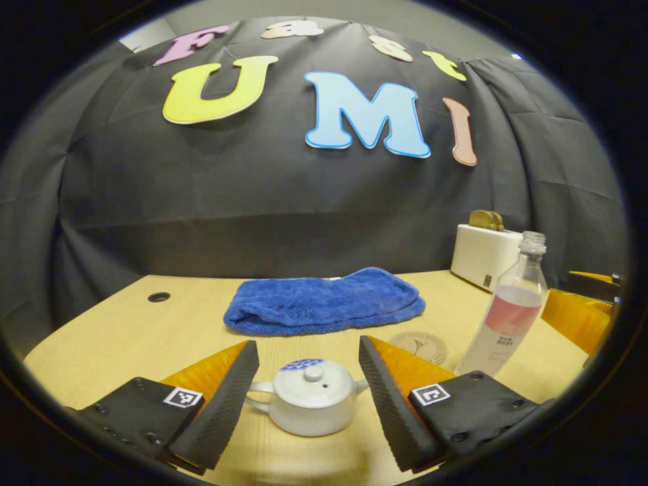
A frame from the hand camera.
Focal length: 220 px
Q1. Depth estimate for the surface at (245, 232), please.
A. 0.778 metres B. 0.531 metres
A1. B.

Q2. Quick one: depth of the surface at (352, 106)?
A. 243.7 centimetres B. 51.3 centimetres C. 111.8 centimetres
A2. B.

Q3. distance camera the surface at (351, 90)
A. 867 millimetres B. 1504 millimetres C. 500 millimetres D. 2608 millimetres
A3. C.

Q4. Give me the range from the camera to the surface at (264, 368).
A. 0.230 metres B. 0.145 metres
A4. A.

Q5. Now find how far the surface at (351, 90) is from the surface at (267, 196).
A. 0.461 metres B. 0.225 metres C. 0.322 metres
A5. A.

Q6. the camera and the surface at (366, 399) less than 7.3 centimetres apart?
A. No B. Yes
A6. A.

